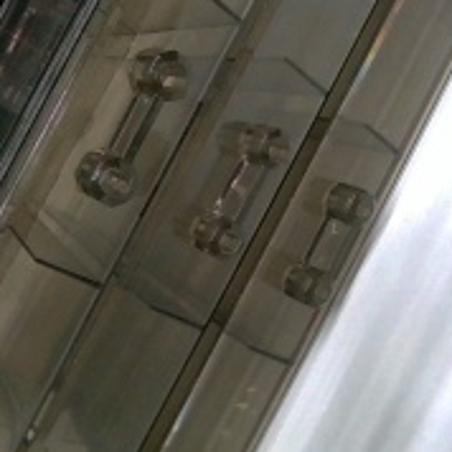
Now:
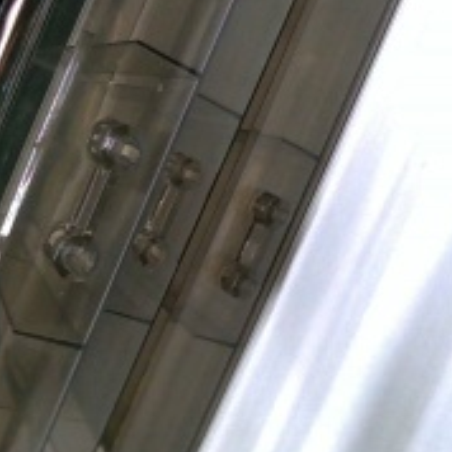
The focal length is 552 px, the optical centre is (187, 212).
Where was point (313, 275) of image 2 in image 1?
[389, 285]
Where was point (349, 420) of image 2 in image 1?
out of view
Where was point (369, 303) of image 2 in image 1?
out of view
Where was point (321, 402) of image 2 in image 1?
[407, 434]
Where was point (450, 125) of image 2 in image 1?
out of view
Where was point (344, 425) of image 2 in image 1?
out of view
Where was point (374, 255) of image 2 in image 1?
out of view
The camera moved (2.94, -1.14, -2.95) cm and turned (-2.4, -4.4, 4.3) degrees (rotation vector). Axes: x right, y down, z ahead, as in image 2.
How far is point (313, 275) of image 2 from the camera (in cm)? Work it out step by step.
Match in image 1: (389, 285)
Lens distortion: small
Corrected for the turn = (389, 285) rotated by (2.4, 4.4, -4.3) degrees = (442, 246)
Disparity in x = 442 - 313 = 129 px
Pixels from centre = 442 - 187 = 255 px
Depth = (focal length * move right - pixels from centre * move ahead) / disparity = (552 * 2.94 - 255 * (-2.95)) / 129 = (1622.88 - (-752.25)) / 129 = 2375.13 / 129 = 18.4 cm
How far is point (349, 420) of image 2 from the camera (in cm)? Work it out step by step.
Match in image 1: out of view, so can't triangulate
Depth by eye: about 15.4 cm
